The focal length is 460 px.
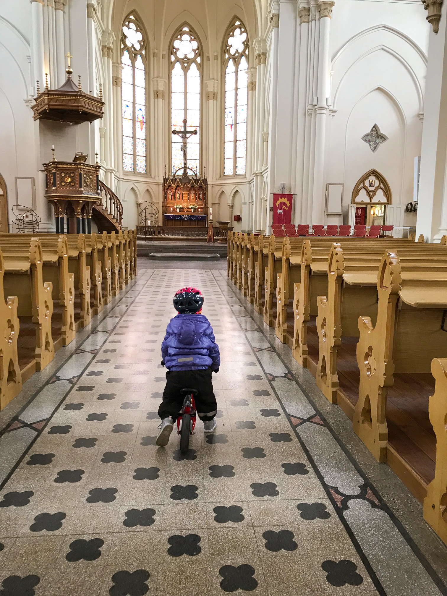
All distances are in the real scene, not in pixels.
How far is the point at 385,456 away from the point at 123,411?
1.80m

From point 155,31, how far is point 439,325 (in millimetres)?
26821

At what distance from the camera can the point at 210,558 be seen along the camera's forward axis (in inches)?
73.2

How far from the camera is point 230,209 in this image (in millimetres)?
25266

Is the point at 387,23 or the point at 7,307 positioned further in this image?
the point at 387,23

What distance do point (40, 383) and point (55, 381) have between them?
123 millimetres

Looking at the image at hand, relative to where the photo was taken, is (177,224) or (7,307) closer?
(7,307)

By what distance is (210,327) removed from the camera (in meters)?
2.94

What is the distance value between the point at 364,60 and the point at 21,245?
16.6 meters

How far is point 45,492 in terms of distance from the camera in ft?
7.55

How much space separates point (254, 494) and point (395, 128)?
61.5 ft

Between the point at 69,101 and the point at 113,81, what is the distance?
11747mm

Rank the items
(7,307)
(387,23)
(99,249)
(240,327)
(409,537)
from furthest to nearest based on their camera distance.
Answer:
(387,23)
(99,249)
(240,327)
(7,307)
(409,537)

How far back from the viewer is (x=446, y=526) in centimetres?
193

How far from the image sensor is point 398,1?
680 inches

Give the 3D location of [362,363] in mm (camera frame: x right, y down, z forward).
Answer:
(863, 403, 2832)

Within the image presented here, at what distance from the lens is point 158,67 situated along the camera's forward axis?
24.8 metres

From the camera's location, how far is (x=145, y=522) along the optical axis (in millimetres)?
2076

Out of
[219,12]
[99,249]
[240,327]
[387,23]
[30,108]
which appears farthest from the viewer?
[219,12]

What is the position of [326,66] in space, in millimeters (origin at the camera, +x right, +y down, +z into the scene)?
(3680, -8283, 16344)

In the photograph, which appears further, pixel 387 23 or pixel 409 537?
pixel 387 23

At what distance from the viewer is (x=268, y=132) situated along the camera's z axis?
19.6 m

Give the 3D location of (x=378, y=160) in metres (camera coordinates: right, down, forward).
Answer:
(6.10, -5.43, 18.03)
